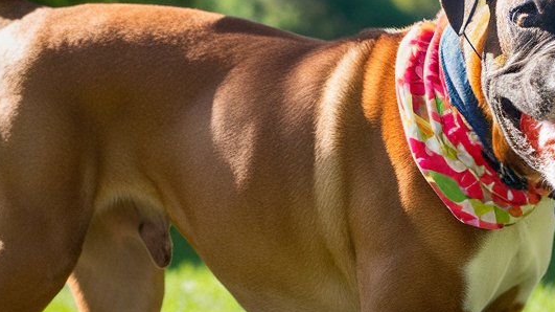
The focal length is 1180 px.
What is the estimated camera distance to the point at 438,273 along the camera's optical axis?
10.5 feet

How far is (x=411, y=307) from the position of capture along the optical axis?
3.17 metres

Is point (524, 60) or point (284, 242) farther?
point (284, 242)

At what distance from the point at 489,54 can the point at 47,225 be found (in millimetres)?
1492

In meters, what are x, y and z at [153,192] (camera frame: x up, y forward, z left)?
(-0.12, 3.93, 0.41)

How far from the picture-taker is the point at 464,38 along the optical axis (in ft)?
10.8

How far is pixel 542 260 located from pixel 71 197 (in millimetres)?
1492

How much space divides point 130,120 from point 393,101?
2.94 feet

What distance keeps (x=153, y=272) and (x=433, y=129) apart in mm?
1396

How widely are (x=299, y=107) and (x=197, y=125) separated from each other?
1.16 feet

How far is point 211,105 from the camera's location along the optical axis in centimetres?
379

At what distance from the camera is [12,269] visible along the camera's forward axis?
372 centimetres

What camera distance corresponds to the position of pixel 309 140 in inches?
141

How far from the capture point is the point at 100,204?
3.94 m

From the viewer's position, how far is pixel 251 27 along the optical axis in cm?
406

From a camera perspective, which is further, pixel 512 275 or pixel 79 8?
pixel 79 8

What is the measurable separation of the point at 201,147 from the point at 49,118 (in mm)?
483

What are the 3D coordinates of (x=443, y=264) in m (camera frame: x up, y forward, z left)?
(-0.30, 3.19, -0.45)

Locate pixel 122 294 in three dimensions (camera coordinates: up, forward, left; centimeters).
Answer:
(-49, 420, 54)

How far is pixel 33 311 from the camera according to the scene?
12.3 ft
